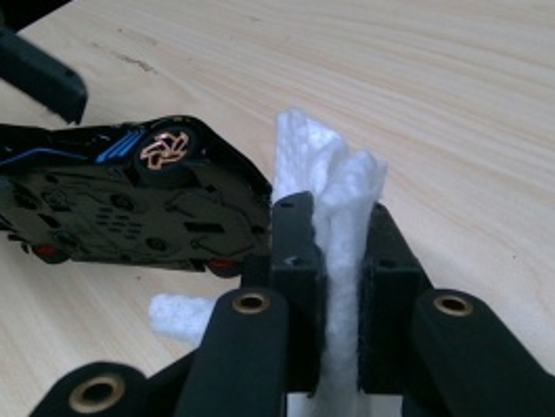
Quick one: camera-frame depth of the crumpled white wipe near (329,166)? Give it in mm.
105 mm.
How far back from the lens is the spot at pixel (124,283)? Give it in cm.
19.8 cm.
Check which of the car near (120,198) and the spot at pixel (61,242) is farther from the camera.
The spot at pixel (61,242).
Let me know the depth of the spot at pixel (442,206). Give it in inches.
7.3 in.
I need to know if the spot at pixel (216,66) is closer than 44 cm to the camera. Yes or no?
Yes.
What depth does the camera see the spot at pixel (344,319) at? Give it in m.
0.084 m.
